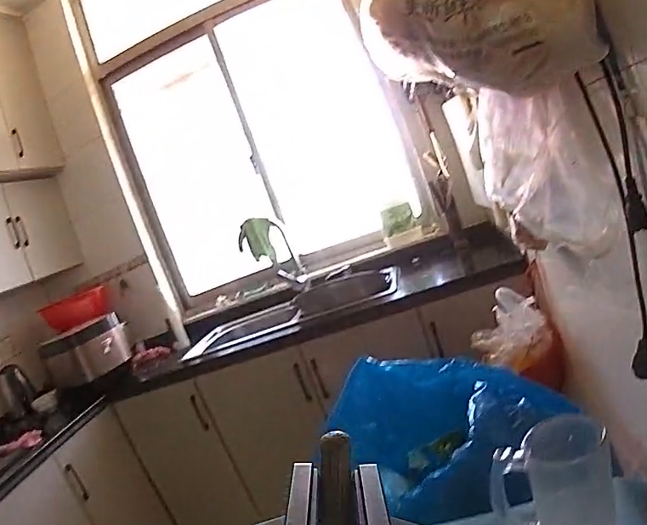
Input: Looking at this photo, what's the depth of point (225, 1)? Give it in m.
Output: 2.02 metres
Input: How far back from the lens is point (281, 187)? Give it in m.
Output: 2.13 metres
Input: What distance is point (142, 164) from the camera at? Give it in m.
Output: 2.22 metres
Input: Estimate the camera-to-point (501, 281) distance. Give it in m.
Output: 1.41 metres
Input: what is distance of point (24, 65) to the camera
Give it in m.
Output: 2.01 metres
